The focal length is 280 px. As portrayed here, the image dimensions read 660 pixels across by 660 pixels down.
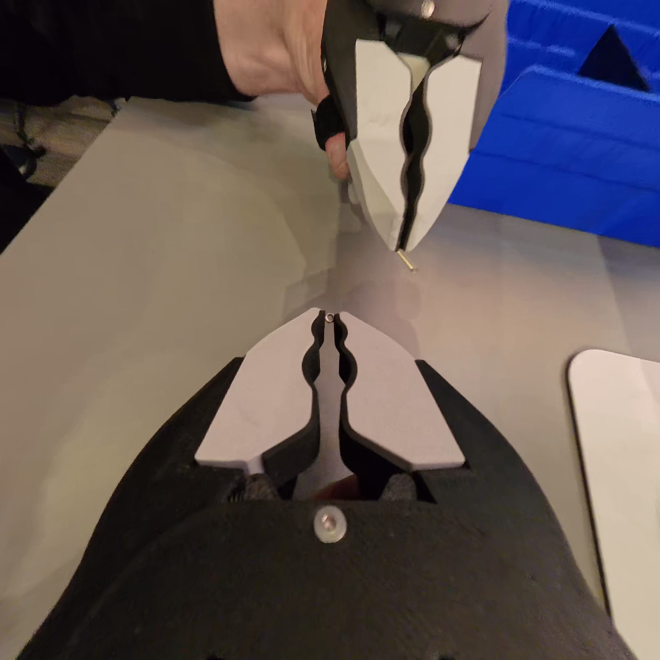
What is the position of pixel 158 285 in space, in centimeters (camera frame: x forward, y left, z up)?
(18.6, 11.5, 3.0)

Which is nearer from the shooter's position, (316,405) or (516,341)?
(316,405)

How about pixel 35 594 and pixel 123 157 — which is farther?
pixel 123 157

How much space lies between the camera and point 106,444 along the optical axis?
0.482 feet

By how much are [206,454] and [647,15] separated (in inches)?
19.57

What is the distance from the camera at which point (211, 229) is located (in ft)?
0.688

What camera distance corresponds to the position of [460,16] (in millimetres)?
127

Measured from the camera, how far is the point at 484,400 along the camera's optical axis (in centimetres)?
18.2

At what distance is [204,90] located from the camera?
24.9 centimetres

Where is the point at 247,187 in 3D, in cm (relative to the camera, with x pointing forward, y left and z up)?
(23.1, 6.9, 11.9)

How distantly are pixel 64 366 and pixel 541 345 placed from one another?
0.312 m

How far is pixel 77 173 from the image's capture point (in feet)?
0.703

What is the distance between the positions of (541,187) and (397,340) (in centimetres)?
17.4

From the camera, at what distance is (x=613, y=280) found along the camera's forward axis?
0.238 m

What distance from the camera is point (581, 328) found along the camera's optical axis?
214mm

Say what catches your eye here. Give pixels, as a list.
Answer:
- tiny silver nut (329,317)

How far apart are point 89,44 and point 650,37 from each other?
50.9cm

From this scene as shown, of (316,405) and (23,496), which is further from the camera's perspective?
(23,496)
